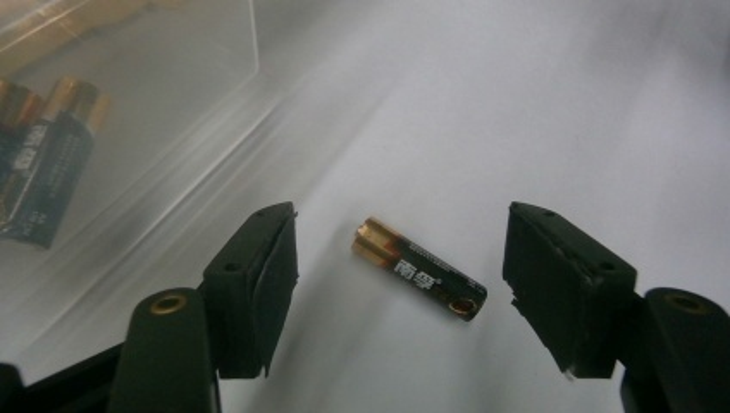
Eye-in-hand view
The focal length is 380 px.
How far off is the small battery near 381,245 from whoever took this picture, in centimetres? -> Its depth is about 13.3 cm.
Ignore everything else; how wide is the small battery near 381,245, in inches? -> Looks like 0.5 in.
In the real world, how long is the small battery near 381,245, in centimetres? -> 5.0 cm.
